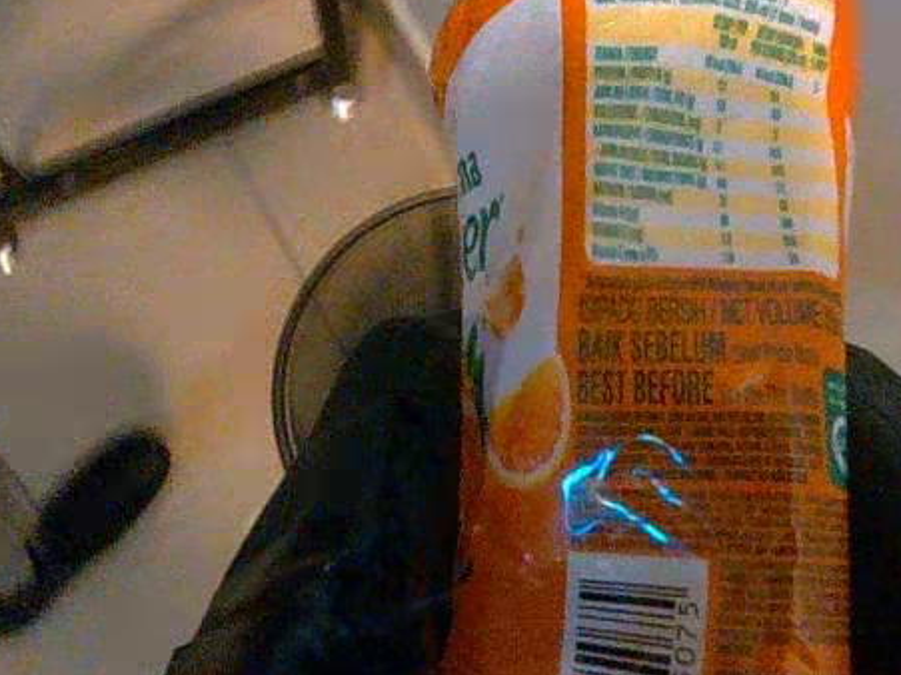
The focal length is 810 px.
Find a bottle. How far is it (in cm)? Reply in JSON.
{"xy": [644, 54], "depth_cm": 6.4}
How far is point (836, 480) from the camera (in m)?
0.06
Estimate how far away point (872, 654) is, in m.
0.06
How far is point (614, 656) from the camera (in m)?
0.06
